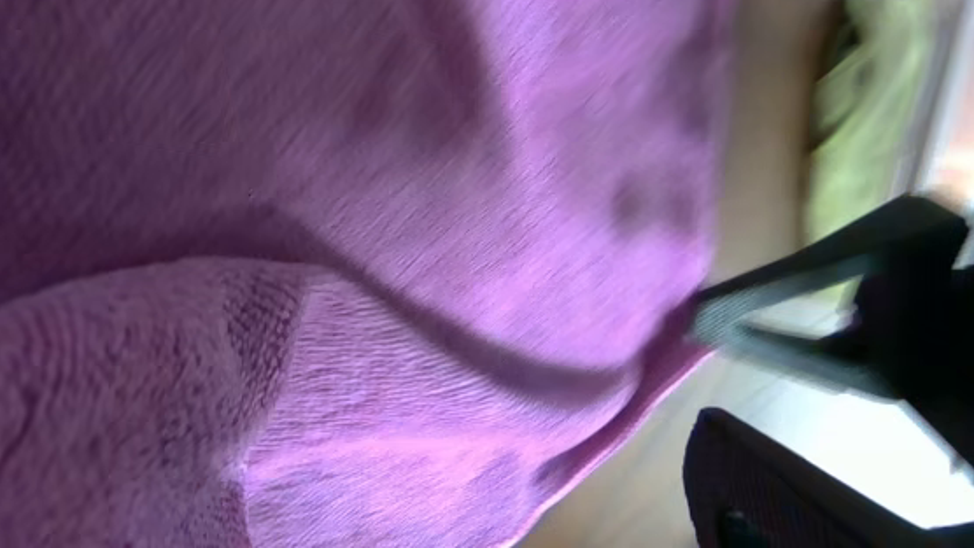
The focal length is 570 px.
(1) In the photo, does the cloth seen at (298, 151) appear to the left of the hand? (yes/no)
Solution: yes
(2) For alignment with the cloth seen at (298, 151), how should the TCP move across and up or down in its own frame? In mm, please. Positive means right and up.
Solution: [-27, 40]
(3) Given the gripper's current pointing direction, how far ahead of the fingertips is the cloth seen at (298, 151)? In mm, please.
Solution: 31
